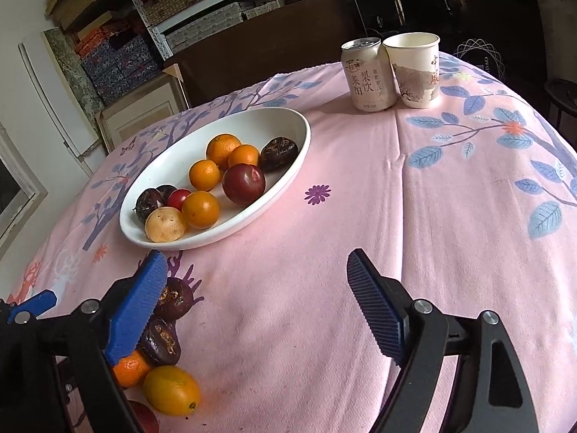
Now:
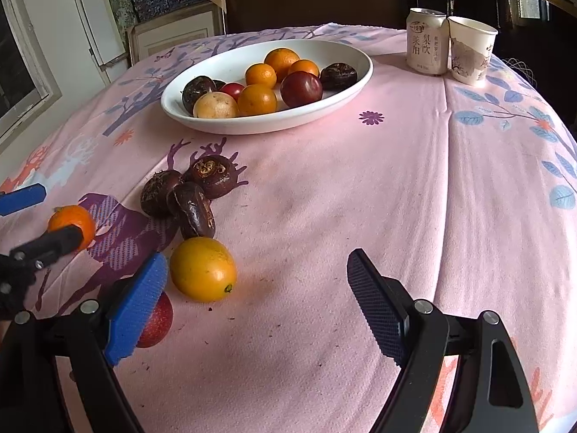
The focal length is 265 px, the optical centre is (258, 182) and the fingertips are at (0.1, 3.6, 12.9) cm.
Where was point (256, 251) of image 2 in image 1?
[216, 368]
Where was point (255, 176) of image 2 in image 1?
[209, 291]
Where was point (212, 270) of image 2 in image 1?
[177, 393]
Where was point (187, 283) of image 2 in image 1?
[159, 405]
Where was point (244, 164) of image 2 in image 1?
[199, 278]
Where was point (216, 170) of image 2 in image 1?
[170, 296]
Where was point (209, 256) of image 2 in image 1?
[172, 382]
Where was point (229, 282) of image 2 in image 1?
[192, 400]
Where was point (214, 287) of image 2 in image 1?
[181, 406]
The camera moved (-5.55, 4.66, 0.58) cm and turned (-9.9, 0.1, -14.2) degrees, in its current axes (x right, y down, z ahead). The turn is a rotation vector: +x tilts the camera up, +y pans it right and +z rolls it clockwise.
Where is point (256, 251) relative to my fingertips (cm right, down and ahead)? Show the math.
Match in image 1: (216, 368)
Lens distortion: too large to triangulate
Estimated depth ~ 16.4 cm
Right of the camera ~ -0.2 cm
Down from the camera ~ 4.4 cm
From the fingertips = (right, down, depth) - fingertips = (-0.2, 4.4, 16.4) - (0.1, 3.6, 12.9) = (-0.3, 0.8, 3.5) cm
Between the fingers? no
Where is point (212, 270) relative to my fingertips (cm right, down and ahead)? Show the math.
Match in image 1: (177, 393)
Lens distortion: too large to triangulate
Estimated depth ~ 12.9 cm
Right of the camera ~ -2.3 cm
Down from the camera ~ 4.5 cm
From the fingertips = (right, down, depth) - fingertips = (-2.3, 4.5, 12.9) - (0.1, 3.6, 12.9) = (-2.4, 0.9, 0.0) cm
Between the fingers? maybe
